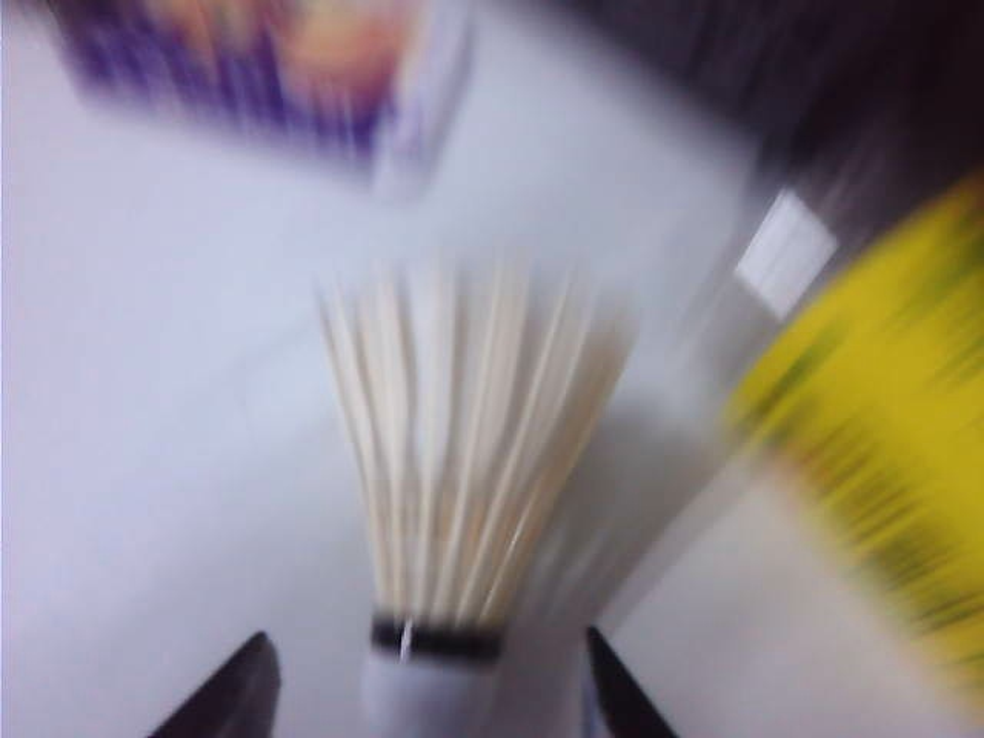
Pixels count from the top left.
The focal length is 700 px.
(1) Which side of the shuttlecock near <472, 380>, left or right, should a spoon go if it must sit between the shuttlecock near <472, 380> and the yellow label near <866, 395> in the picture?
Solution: right
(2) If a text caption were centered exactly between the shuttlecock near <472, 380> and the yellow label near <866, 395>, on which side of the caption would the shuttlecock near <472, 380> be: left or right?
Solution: left
